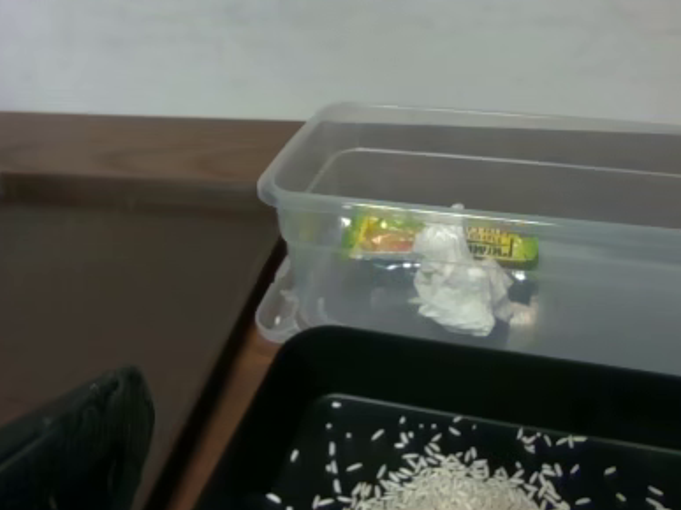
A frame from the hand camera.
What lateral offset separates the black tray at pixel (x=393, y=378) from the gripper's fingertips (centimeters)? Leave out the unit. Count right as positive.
-1.5

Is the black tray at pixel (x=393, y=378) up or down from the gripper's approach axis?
down

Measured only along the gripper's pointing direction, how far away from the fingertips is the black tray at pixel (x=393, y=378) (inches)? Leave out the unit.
6.0

